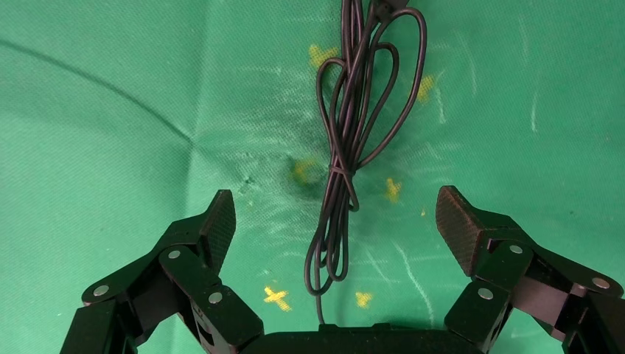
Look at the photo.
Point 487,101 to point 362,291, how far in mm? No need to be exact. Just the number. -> 140
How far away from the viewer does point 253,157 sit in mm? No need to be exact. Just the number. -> 172
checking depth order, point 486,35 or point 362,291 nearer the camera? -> point 486,35
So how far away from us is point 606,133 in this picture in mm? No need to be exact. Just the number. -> 188
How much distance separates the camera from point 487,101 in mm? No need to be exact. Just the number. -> 176
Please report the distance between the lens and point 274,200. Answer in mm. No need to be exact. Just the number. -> 181
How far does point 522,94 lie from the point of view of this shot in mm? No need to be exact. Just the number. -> 177
